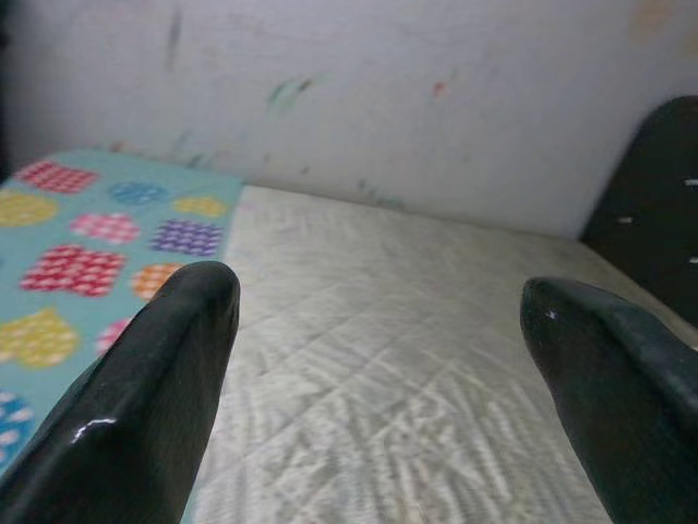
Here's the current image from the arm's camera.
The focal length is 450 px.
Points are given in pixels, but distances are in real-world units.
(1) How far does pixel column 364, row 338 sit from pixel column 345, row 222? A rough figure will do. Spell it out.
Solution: Forty-nine centimetres
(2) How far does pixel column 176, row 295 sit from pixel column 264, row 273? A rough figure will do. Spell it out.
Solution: Eighty-three centimetres
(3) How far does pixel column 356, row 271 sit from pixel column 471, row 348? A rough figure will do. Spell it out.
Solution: Thirty centimetres
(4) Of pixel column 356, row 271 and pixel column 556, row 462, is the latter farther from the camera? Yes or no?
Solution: No
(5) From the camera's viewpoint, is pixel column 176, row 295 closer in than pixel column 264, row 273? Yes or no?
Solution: Yes
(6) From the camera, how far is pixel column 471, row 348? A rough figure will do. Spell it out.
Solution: Eighty-five centimetres
